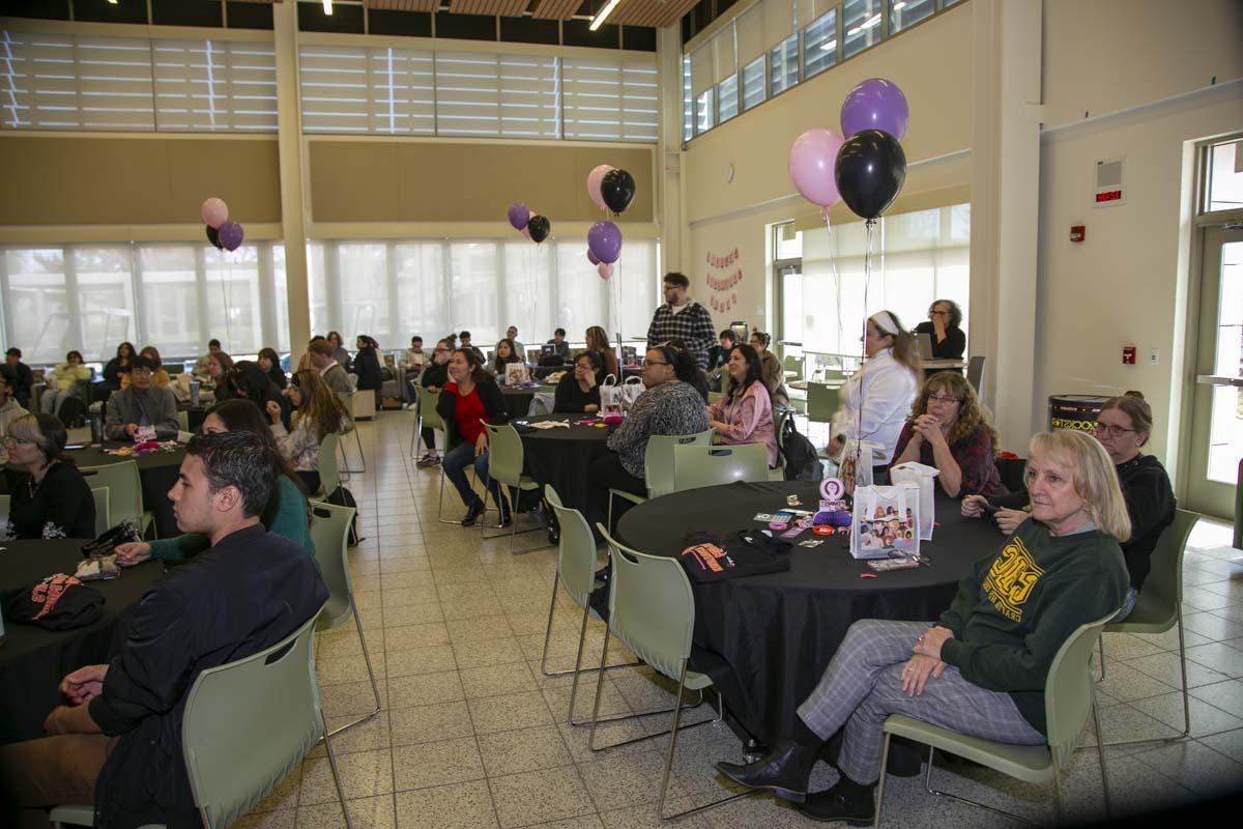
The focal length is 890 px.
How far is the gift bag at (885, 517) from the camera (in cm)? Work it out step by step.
Edge pixels: (884, 485), (884, 558)
Actual size ≈ 23.8 cm
Apparent size = 558 - 485 = 73 px
Distance from the camera = focal length · actual size / apparent size = 890 · 23.8 / 73 = 290.2 cm
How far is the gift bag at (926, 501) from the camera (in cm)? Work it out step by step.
Edge pixels: (924, 465), (920, 540)
Actual size ≈ 26.1 cm
Apparent size = √((924 - 920)² + (540 - 465)²) = 75 px
Distance from the camera = focal length · actual size / apparent size = 890 · 26.1 / 75 = 309.7 cm
